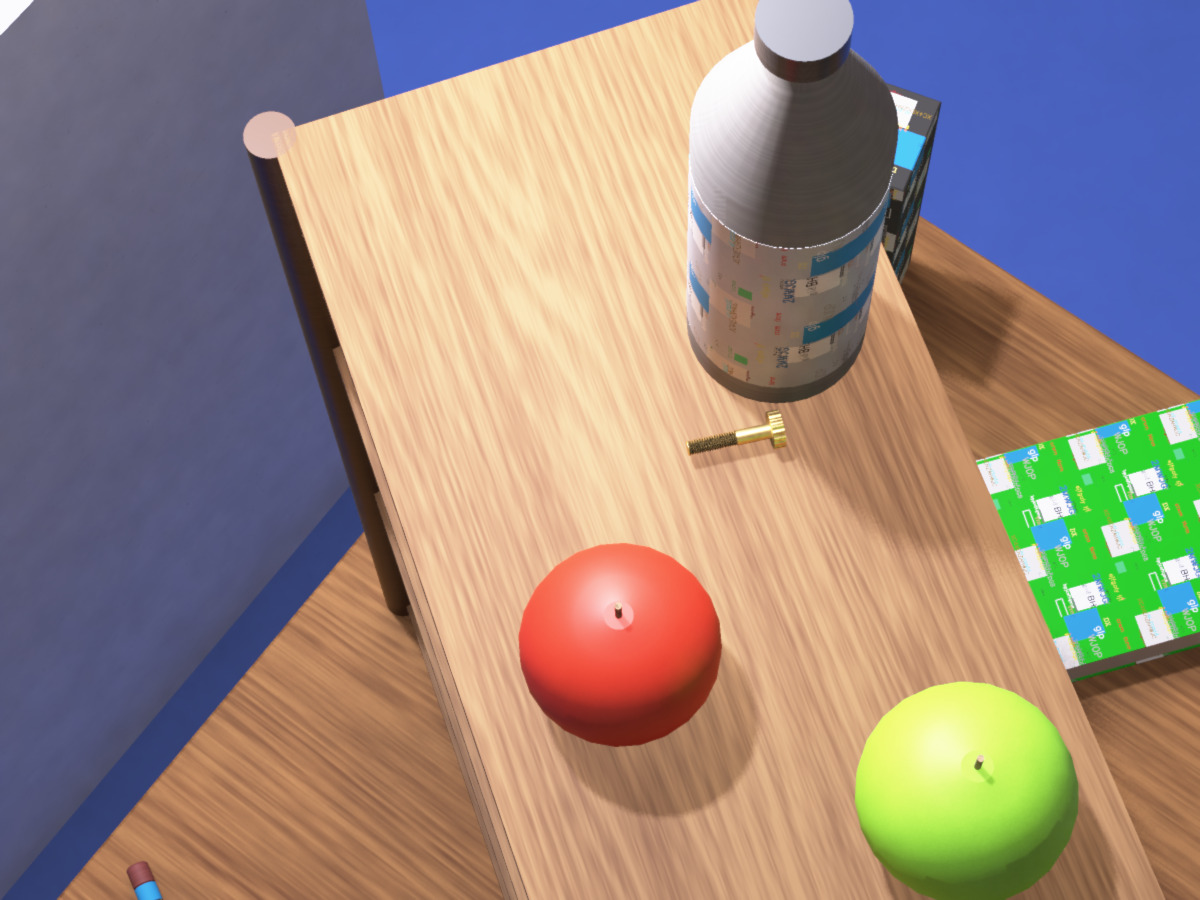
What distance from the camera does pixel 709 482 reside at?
977mm

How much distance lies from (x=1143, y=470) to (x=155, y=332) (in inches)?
32.26

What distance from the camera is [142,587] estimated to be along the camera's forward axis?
7.563 ft

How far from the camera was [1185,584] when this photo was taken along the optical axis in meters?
1.522

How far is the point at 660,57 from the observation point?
1045 mm

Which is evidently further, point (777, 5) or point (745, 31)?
point (745, 31)

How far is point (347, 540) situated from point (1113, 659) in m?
1.203

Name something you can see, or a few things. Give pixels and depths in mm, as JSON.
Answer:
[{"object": "bolt", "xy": [743, 436], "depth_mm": 973}]

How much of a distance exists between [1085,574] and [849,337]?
609 mm

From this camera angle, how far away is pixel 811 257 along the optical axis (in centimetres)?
87.4

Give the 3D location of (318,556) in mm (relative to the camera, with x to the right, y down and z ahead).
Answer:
(-277, 105, 2585)

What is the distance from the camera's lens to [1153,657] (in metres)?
1.540

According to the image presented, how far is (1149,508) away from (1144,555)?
3.0cm

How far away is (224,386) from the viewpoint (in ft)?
7.207

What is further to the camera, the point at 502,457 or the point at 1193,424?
the point at 1193,424

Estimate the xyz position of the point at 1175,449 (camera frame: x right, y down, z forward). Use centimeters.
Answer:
(34.0, 0.0, 155.3)

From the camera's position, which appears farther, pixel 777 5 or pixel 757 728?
pixel 757 728

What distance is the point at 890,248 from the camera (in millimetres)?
1501
